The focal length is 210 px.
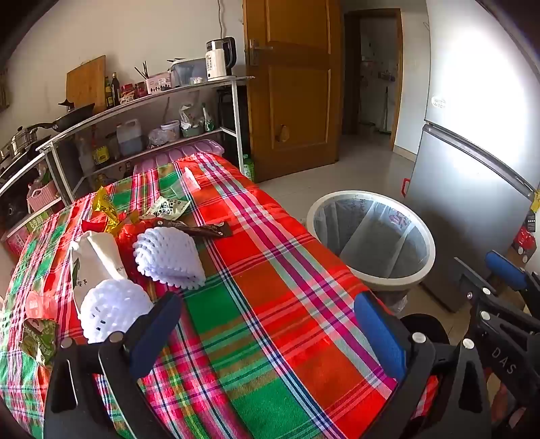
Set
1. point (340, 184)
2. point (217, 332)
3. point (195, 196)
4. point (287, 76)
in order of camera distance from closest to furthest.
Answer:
point (217, 332) → point (195, 196) → point (287, 76) → point (340, 184)

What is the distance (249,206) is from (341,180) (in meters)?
1.331

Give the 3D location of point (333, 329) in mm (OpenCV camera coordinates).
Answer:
(56, 81, 155)

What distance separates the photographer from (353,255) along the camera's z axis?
0.460 metres

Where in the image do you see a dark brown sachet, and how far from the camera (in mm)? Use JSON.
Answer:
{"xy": [199, 229], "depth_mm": 228}

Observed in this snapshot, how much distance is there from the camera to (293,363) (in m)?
0.135

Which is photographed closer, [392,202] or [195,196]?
[195,196]

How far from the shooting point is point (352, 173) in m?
1.536

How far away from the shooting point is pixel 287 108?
3.842ft

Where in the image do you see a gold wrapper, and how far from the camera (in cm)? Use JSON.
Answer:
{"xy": [105, 209], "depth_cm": 21.2}

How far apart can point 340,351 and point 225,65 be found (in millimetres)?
1105

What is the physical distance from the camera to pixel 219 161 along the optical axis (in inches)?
17.26

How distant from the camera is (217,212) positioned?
0.930ft

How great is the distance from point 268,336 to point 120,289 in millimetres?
120

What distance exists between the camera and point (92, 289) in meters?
0.101

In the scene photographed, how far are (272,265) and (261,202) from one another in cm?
12.0

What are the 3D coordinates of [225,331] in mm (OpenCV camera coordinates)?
(-35, 82, 157)

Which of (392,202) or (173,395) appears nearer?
(173,395)

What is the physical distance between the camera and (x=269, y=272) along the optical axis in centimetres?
20.4

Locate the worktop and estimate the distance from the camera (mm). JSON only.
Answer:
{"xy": [287, 304], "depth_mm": 176}
